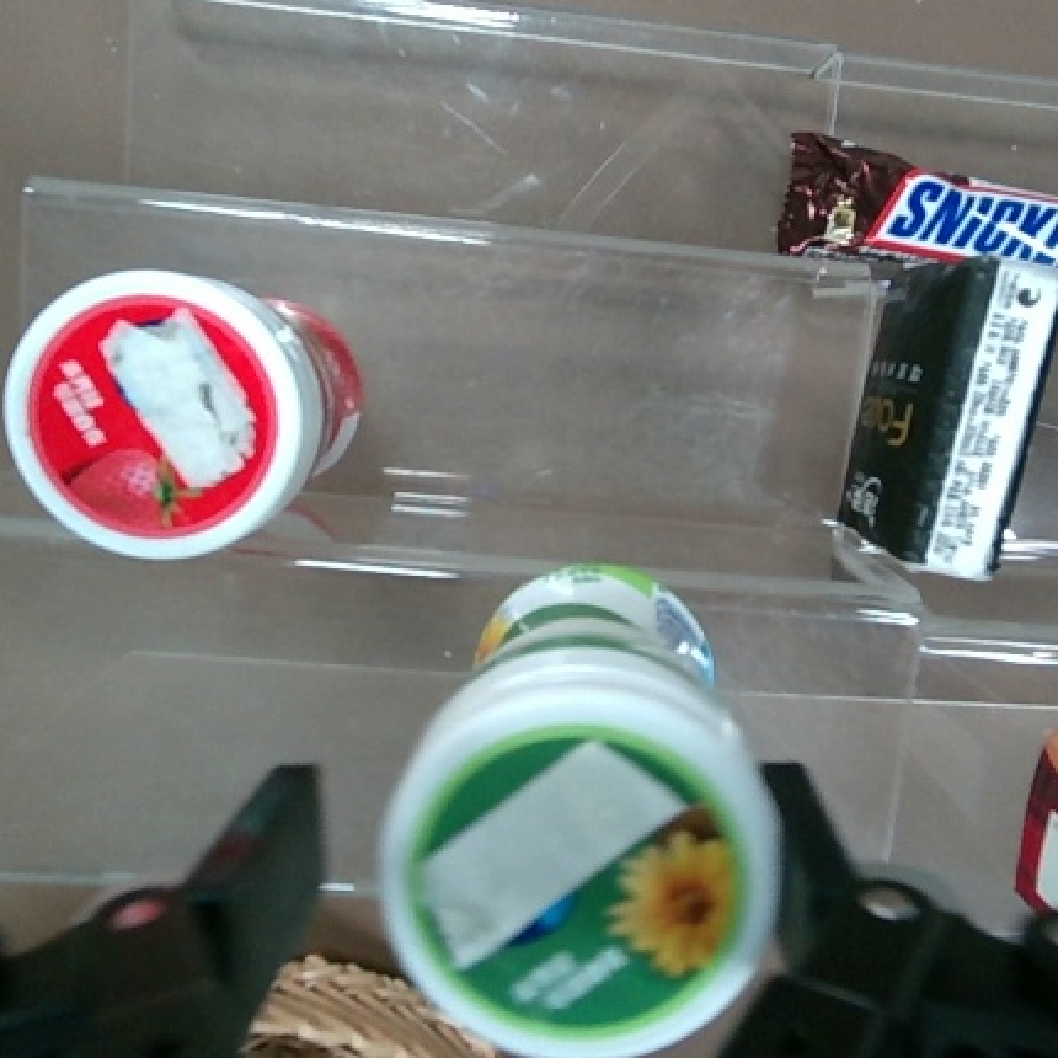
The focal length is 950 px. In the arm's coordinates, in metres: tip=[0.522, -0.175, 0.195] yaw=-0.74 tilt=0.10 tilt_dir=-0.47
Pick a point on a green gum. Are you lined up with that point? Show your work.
Green gum: pixel (579, 850)
Where the gripper would land: (542, 794)
Error right in the picture ≈ 0.004 m
Error up in the picture ≈ 0.005 m (measured parallel to the ground, though from here the point appears below the landing spot)
Picture right, in the arm's axes = (cos(yaw), sin(yaw)) = (cos(-0.74), sin(-0.74)) = (0.738, -0.674)
Picture up, in the arm's axes = (-sin(yaw), cos(yaw)) = (0.674, 0.738)
Move = error right × picture right + error up × picture up = 0.004 × (0.738, -0.674) + 0.005 × (0.674, 0.738) = (0.006, 0.001) m
Goal = tip + move = (0.522, -0.175) + (0.006, 0.001) = (0.528, -0.174) m
Distance to move = √(0.006² + 0.001²) = 0.006 m
Lined up (within 0.02 m)? 0.006 < 0.02, so yes
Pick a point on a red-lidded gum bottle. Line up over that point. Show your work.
Red-lidded gum bottle: pixel (166, 412)
Where the gripper would land: (542, 794)
Error right in the picture ≈ -0.067 m
Error up in the picture ≈ 0.063 m
Picture right, in the arm's axes = (cos(yaw), sin(yaw)) = (cos(-0.74), sin(-0.74)) = (0.738, -0.674)
Picture up, in the arm's axes = (-sin(yaw), cos(yaw)) = (0.674, 0.738)
Move = error right × picture right + error up × picture up = -0.067 × (0.738, -0.674) + 0.063 × (0.674, 0.738) = (-0.007, 0.092) m
Goal = tip + move = (0.522, -0.175) + (-0.007, 0.092) = (0.515, -0.083) m
Distance to move = √((-0.007)² + 0.092²) = 0.092 m
Already lined up (within 0.02 m)? 0.092 ≥ 0.02, so no
